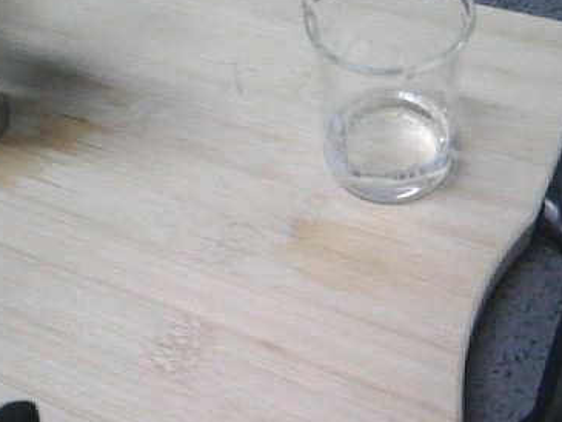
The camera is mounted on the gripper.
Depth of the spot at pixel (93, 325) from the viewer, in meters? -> 0.233 m
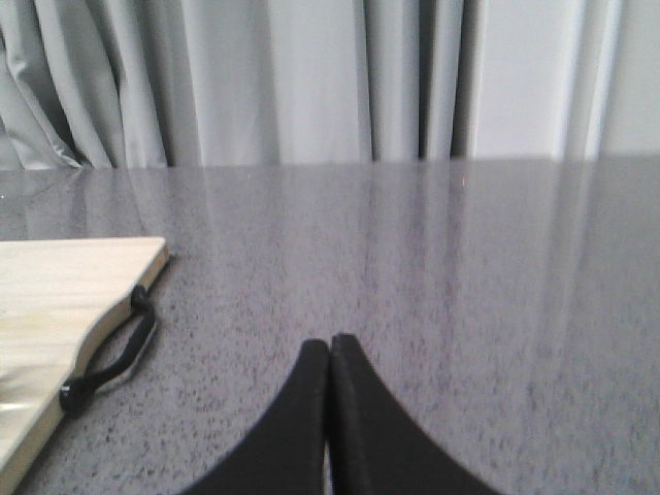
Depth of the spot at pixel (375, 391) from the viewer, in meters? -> 0.089 m
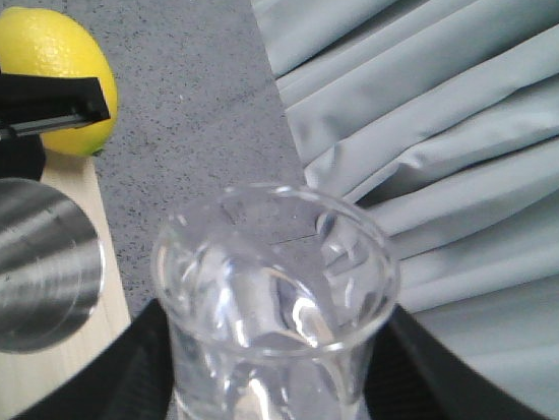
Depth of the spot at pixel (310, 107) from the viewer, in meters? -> 0.608 m
